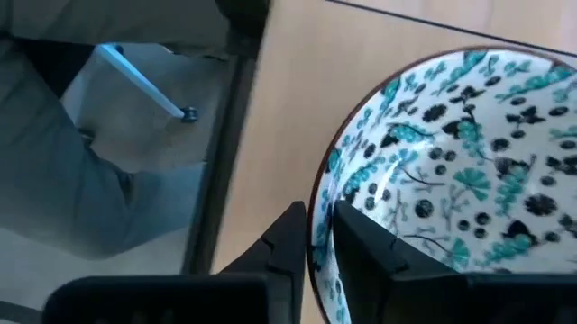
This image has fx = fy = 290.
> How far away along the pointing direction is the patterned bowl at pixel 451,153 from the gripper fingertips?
~3.5 cm.
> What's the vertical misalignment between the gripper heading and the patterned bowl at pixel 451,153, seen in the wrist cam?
Up: 1.2 cm.
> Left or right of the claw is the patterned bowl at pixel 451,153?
Right.
